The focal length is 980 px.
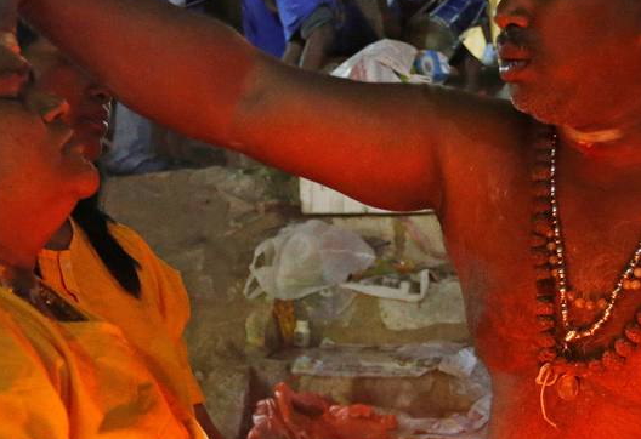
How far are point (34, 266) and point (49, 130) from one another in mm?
274

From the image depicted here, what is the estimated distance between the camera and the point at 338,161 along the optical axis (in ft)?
6.74

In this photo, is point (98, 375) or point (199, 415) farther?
point (199, 415)

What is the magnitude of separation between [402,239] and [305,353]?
3.58ft

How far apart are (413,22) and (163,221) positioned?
309cm

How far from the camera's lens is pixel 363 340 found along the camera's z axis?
619cm

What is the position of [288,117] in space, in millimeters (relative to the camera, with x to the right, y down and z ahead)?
(-66, -206, 2021)

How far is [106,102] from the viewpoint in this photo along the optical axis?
2.54 meters

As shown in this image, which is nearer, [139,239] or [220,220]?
[139,239]

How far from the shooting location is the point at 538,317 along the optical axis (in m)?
2.01

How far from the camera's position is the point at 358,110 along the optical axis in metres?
2.04

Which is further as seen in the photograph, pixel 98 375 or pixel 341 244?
pixel 341 244

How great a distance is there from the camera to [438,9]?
8677 mm

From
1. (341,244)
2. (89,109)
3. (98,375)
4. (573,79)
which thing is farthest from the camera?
(341,244)

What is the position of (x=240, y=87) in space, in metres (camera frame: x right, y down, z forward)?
(-0.16, -0.26, 2.03)

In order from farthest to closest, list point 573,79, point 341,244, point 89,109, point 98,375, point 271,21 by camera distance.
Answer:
1. point 271,21
2. point 341,244
3. point 89,109
4. point 573,79
5. point 98,375

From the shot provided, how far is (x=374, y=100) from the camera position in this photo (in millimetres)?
2065

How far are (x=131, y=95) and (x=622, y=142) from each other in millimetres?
993

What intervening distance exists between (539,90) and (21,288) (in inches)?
40.4

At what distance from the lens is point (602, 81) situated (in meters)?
1.92

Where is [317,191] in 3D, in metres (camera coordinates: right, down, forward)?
(-0.02, -0.19, 6.88)

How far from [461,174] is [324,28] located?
5665 mm

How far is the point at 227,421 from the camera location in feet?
19.0
